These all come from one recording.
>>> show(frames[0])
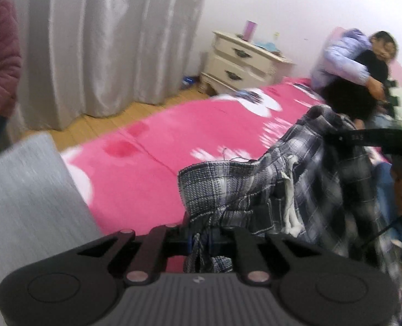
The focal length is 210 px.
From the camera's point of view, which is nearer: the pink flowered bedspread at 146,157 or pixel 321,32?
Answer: Looking at the pink flowered bedspread at 146,157 and pixel 321,32, what sits nearer the lens is the pink flowered bedspread at 146,157.
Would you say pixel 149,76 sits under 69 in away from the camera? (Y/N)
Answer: Y.
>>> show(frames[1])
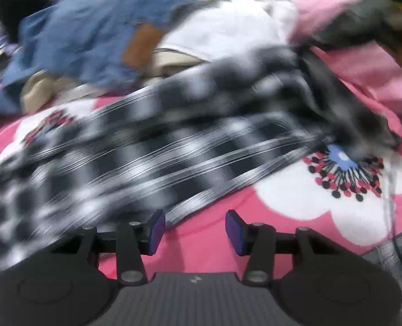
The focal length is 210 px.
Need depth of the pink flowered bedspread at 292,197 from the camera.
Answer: The pink flowered bedspread at 292,197 sits 7.4 in from the camera.
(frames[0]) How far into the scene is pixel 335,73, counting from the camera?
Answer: Along the camera's viewing axis, pixel 335,73 is 33.0 in out.
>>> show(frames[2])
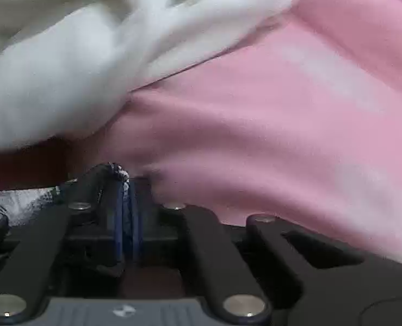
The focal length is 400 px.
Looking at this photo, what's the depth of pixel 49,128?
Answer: The camera sees pixel 49,128 at a depth of 7.4 in.
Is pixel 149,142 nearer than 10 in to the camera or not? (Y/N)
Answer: Y.
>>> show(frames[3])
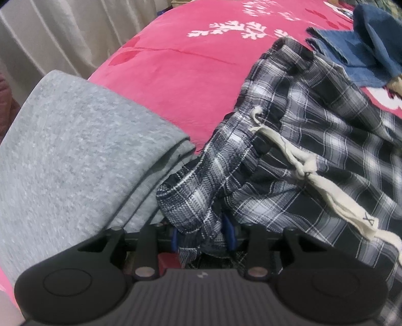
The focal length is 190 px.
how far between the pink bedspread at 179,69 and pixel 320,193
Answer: The straight-line distance between the pink bedspread at 179,69 and pixel 320,193 is 9.0 in.
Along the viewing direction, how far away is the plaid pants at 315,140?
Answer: The camera is separated from the plaid pants at 315,140 by 6.8 in.
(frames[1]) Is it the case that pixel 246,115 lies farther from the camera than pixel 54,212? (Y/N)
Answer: Y.
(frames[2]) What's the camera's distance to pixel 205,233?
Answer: Looking through the camera, pixel 205,233 is about 3.5 in away.
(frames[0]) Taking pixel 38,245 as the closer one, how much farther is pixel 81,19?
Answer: Relative to the camera, pixel 81,19 is deeper than pixel 38,245 by 21.2 in.
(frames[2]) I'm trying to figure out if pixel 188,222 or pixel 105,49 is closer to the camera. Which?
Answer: Of pixel 188,222 and pixel 105,49, the one in front from the camera's view is pixel 188,222.
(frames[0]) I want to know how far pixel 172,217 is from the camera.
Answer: Pixel 172,217 lies at roughly 10.0 in from the camera.
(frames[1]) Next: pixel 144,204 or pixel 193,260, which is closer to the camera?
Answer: Comparing how far pixel 144,204 and pixel 193,260 are from the camera, the nearer is pixel 193,260.
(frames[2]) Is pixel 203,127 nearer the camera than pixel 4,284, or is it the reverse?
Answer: Comparing pixel 203,127 with pixel 4,284, the nearer to the camera is pixel 4,284.
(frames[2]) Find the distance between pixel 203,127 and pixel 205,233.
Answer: Pixel 203,127 and pixel 205,233 are 3.6 in apart.
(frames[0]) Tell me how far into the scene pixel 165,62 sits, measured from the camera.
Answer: The camera is separated from pixel 165,62 by 45.5 in.
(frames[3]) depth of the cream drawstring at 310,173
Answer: The cream drawstring at 310,173 is at a depth of 5.8 in.
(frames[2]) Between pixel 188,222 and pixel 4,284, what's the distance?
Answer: Straight-line distance, pixel 188,222 to pixel 4,284: 1.8 in.
